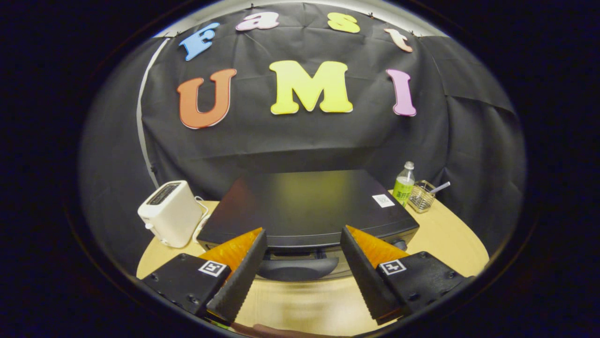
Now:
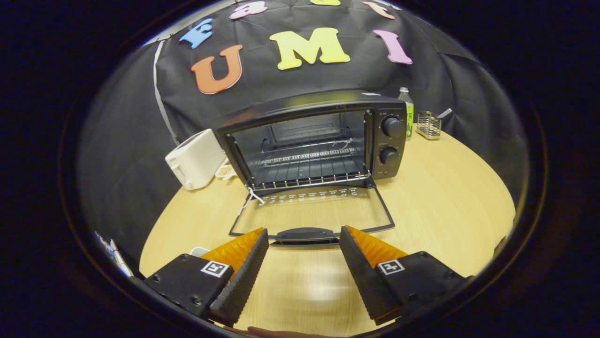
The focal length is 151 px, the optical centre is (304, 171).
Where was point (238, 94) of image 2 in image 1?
[222, 135]
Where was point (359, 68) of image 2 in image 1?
[359, 123]
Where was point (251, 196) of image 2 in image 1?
hidden
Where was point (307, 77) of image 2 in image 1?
[301, 128]
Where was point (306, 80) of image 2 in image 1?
[299, 131]
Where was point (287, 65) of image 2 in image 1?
[281, 108]
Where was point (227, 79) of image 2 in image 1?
[211, 113]
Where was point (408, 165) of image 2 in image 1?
hidden
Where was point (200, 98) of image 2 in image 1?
[181, 130]
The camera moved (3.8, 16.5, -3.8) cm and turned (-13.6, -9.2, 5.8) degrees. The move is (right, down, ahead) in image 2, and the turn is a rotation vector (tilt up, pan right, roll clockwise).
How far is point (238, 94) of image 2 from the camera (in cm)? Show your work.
Match in image 1: (222, 135)
Lens distortion: too large to triangulate
Depth by eye: about 61.7 cm
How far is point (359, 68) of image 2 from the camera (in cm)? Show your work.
Match in image 1: (359, 123)
Lens distortion: too large to triangulate
Depth by eye: about 53.4 cm
